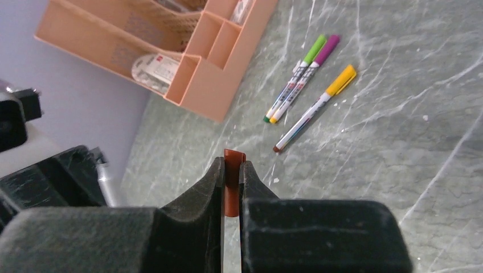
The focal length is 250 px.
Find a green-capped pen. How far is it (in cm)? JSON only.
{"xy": [320, 41], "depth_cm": 33.1}
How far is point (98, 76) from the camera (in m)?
0.640
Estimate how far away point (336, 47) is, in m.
0.323
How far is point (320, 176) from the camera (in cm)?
28.6
